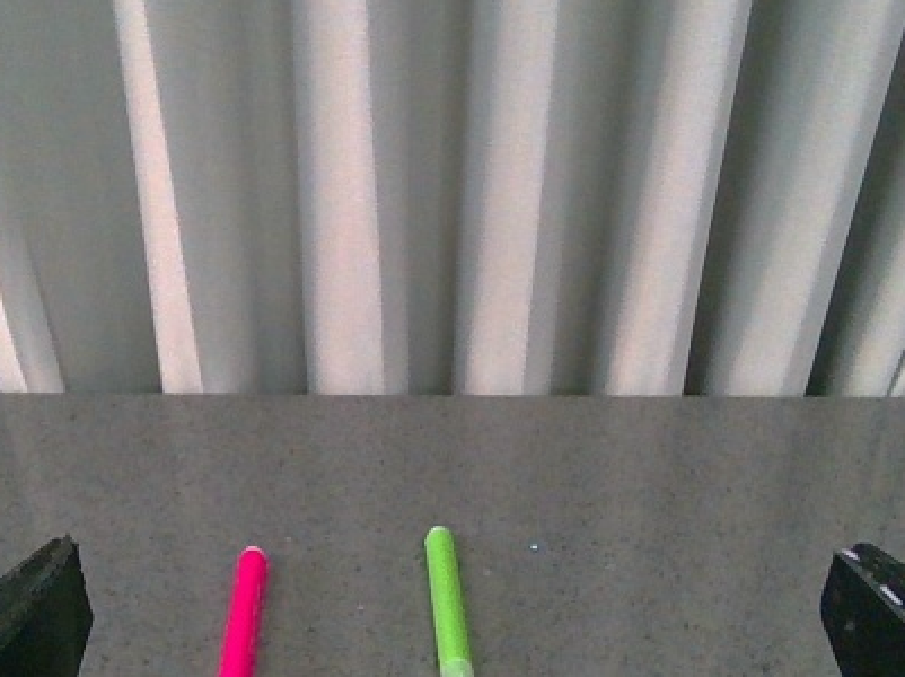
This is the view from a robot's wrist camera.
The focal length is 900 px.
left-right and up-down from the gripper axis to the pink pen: Left 2.8 in, down 10.4 in
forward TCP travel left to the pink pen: 8.9 in
